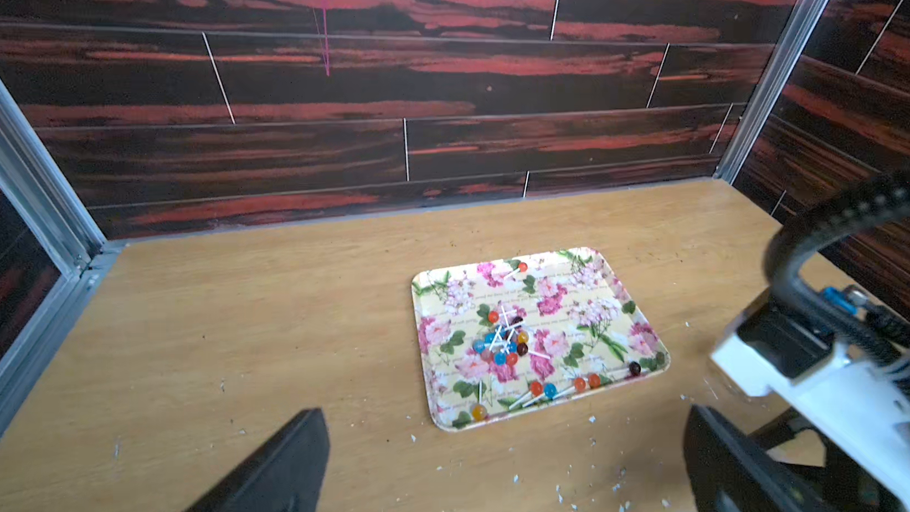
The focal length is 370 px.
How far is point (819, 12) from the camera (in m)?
0.668
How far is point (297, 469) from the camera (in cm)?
8.1
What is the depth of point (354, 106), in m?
0.526
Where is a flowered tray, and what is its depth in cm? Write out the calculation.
Pixel: (582, 342)
Opposite edges: (421, 355), (636, 306)
Span in the image = √((636 - 421)² + (355 - 306)²) = 221 px
True span ≈ 29.3 cm
Depth = focal length · true span / span in the image = 370 · 29.3 / 221 = 49.1 cm
